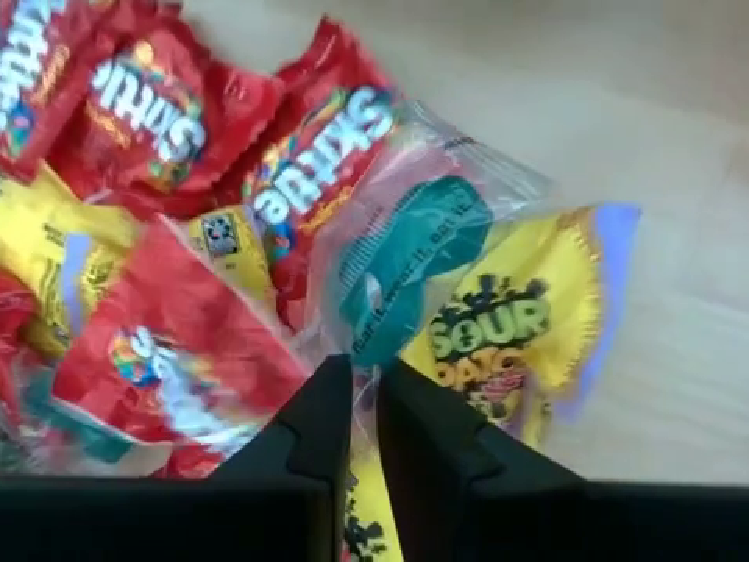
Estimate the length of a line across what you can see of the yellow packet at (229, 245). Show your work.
Actual size: about 2.9 cm
Edge pixels: (212, 213), (257, 298)
Size in the image = sqrt((257 - 212)^2 + (298 - 213)^2) = 96 px
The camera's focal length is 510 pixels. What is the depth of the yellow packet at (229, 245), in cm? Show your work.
Distance from the camera = focal length * actual size / size in the image = 510 * 2.9 / 96 = 15.4 cm
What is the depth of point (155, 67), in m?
0.15
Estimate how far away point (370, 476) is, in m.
0.15
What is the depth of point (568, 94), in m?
0.14
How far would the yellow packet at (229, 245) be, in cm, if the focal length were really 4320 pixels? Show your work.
Distance from the camera = focal length * actual size / size in the image = 4320 * 2.9 / 96 = 130.5 cm
